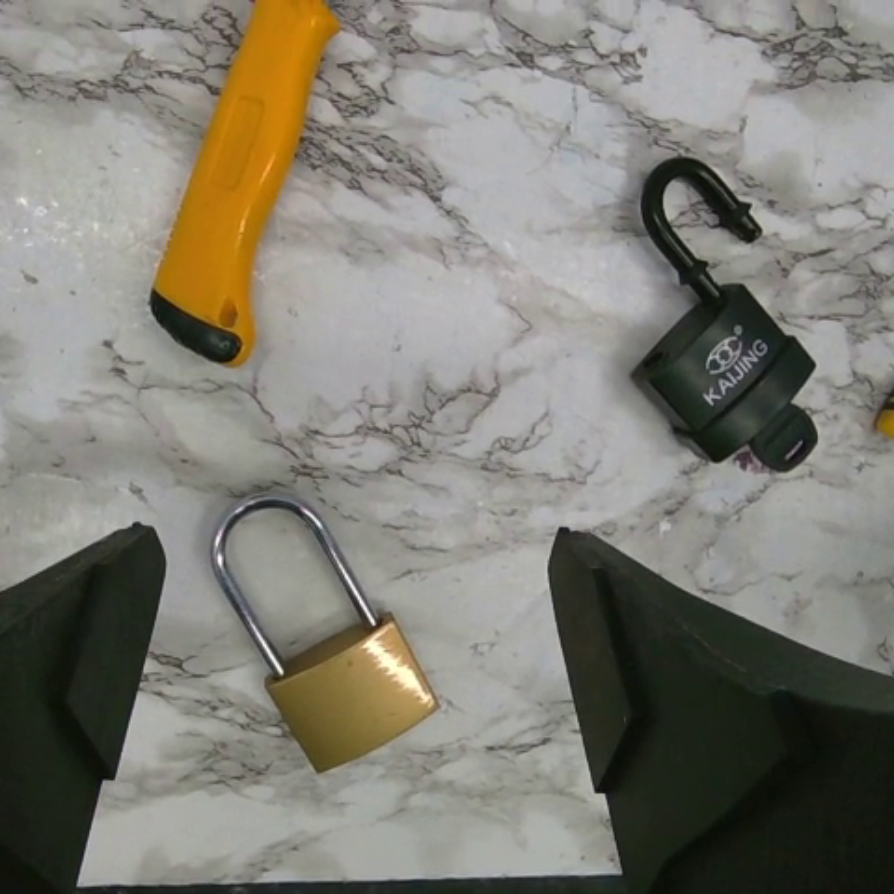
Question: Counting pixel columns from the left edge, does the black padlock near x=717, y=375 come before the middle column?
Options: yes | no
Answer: no

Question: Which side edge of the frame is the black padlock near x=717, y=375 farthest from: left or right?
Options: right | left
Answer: left

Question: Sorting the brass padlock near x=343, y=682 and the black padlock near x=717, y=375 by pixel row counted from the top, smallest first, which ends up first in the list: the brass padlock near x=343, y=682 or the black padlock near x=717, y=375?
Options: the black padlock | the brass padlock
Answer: the black padlock

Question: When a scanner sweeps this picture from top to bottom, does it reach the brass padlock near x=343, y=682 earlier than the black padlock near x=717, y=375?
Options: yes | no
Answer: no

